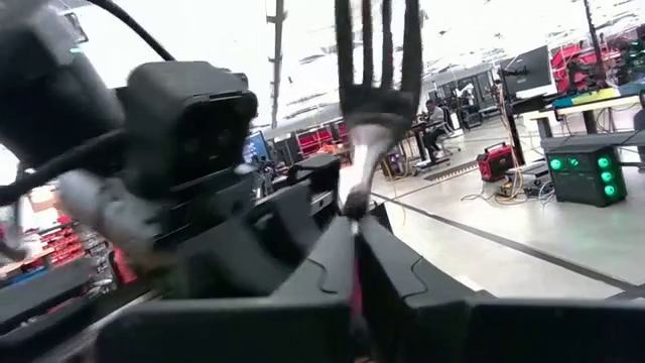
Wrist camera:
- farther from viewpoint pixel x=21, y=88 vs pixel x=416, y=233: pixel x=416, y=233
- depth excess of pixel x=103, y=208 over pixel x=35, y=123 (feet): 0.1
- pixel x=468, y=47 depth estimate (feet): 16.2
